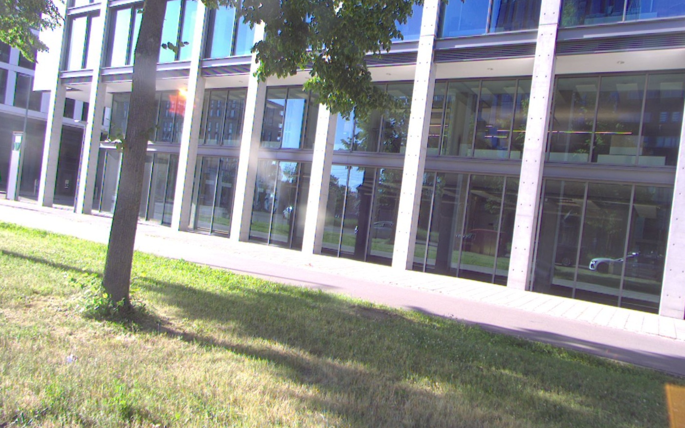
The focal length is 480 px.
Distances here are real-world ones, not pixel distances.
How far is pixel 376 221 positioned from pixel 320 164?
2983mm

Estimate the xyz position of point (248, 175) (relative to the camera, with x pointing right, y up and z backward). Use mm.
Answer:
(-3739, 1482, -19639)

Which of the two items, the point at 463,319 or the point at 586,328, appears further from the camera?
the point at 586,328

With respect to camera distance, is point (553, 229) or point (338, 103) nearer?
point (338, 103)

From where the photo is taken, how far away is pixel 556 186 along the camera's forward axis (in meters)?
16.2

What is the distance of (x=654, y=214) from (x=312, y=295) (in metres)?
10.4

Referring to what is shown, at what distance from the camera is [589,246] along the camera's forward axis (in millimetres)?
14111

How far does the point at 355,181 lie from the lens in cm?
2092

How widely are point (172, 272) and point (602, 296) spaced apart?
13.3 metres

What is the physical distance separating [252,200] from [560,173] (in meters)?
11.7

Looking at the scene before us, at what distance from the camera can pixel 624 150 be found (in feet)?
72.6

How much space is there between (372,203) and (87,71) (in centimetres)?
1848

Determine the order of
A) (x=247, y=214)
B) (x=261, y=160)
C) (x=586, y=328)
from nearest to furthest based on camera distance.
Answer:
(x=586, y=328)
(x=247, y=214)
(x=261, y=160)

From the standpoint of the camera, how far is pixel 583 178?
1416cm

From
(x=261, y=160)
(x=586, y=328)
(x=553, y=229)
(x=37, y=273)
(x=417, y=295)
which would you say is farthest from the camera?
(x=261, y=160)

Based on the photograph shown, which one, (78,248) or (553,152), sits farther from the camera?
(553,152)

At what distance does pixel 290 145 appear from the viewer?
2144cm

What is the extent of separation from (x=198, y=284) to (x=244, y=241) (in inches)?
448

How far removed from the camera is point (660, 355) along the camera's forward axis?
290 inches

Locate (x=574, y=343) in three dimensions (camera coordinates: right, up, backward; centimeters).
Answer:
(372, -200, -751)

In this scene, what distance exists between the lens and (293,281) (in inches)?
426

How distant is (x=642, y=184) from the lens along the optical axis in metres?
13.4

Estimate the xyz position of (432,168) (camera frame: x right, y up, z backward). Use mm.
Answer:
(3209, 1535, -16944)
